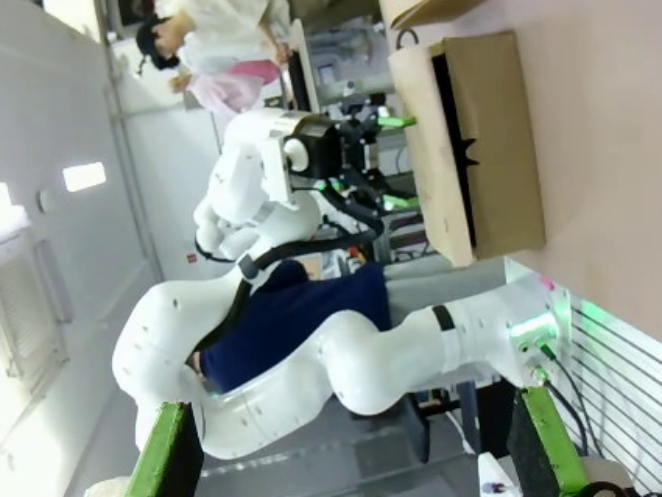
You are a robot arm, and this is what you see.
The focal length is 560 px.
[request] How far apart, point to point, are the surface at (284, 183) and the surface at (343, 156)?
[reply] 8 centimeters.
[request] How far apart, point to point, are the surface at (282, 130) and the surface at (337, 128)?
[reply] 7 centimeters.
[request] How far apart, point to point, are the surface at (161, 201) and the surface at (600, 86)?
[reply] 612 centimeters.
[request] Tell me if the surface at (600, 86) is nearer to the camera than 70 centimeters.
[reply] Yep.
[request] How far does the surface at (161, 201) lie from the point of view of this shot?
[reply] 616 centimeters.
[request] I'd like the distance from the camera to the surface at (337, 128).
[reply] 69 centimeters.
